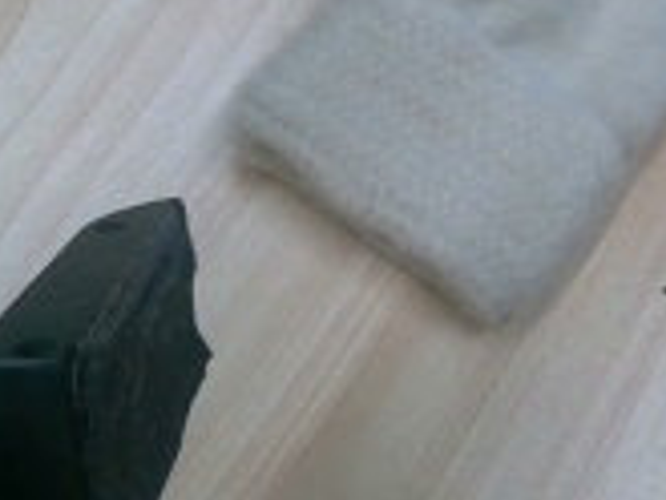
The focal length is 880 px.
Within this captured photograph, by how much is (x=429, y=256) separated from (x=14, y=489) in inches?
4.47

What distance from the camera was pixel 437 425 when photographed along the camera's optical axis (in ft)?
0.58

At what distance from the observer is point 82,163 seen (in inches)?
7.69

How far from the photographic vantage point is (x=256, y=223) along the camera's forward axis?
0.19 metres

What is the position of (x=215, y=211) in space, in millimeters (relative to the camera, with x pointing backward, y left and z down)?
(-193, 25, -8)

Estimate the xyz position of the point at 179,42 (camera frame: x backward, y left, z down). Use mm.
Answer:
(-209, 35, -48)

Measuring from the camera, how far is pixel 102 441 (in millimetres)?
78

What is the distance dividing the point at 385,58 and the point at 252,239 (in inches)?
1.89

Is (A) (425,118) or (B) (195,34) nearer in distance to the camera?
(A) (425,118)

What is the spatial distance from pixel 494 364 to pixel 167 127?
8.9 cm

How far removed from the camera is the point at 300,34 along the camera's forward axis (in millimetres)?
192

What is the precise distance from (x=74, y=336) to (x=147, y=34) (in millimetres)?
145

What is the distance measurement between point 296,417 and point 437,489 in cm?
3.2

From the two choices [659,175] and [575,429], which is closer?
[575,429]

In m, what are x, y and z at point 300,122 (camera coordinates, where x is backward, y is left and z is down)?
(-0.183, 0.006, -0.026)

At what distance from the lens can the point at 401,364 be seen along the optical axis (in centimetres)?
18.3

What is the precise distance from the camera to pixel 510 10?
191 mm

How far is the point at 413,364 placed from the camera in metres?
0.18

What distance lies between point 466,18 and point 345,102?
3.3 centimetres

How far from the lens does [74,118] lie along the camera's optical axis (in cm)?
20.0

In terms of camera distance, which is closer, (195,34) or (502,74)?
(502,74)
